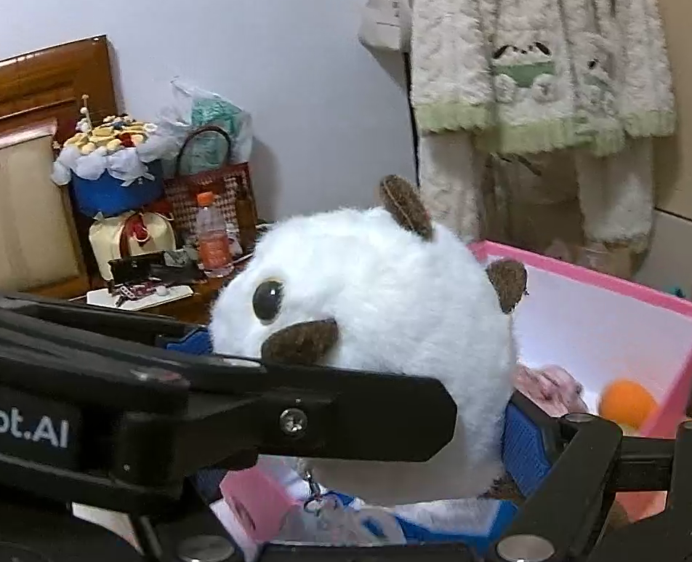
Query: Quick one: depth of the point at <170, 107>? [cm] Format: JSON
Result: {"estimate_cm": 118.3}
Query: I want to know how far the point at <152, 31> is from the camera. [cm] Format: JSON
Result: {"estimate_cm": 114.6}
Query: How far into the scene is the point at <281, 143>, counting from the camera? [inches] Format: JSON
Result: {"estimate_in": 54.6}
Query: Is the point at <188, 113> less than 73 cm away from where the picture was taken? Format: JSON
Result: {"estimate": false}
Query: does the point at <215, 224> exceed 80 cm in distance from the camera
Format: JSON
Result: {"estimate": true}
